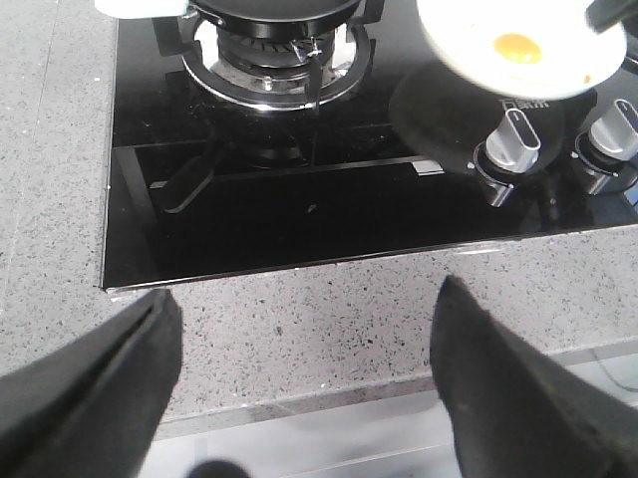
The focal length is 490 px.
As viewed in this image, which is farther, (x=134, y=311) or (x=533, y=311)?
(x=533, y=311)

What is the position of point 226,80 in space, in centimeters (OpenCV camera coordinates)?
(-8.1, -11.9, 42.6)

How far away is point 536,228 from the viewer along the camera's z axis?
372mm

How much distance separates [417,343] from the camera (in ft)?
1.030

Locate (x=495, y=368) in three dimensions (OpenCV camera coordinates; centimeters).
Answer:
(3.2, 2.8, 9.0)

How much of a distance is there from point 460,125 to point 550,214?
10.8 cm

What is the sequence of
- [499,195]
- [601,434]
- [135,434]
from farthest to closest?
[499,195] > [135,434] > [601,434]

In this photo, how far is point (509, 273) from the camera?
0.350m

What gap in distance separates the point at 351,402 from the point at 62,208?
24.3 centimetres

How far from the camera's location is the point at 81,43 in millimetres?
462

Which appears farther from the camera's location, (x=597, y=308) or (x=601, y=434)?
(x=597, y=308)

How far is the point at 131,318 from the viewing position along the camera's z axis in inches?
3.72

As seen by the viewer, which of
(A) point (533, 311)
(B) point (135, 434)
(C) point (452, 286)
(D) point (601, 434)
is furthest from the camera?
(A) point (533, 311)

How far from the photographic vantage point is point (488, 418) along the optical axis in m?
0.090

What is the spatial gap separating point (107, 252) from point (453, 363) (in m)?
0.283

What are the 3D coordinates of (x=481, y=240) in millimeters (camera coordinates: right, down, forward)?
(120, 17, 363)

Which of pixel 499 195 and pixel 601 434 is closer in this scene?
pixel 601 434

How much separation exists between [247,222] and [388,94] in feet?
0.620

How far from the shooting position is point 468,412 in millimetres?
98

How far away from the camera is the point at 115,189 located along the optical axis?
1.188 ft

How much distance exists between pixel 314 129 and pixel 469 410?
338mm

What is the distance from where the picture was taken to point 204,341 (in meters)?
0.303

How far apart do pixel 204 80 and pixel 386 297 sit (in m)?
0.244
